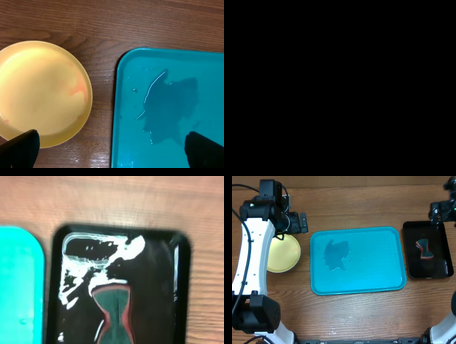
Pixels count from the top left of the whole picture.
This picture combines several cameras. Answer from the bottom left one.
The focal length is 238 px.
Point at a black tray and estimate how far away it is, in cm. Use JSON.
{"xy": [158, 320], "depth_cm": 33.7}
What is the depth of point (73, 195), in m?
0.35
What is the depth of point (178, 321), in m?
0.34
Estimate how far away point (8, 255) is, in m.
0.35
